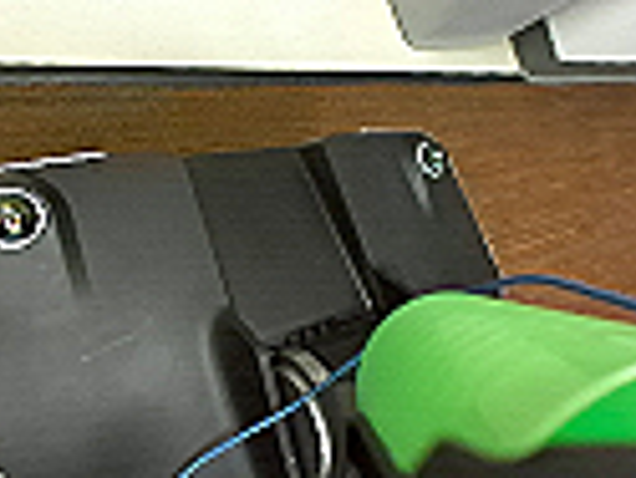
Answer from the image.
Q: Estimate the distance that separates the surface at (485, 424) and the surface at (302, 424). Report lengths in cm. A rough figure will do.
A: ~31 centimeters
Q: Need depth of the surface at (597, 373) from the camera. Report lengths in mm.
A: ~109 millimeters
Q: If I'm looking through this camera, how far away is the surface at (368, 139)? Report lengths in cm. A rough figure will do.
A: ~66 centimeters
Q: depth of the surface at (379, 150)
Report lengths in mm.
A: ~658 millimeters
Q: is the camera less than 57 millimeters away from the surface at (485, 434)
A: no
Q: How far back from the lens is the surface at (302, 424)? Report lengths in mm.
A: ~390 millimeters
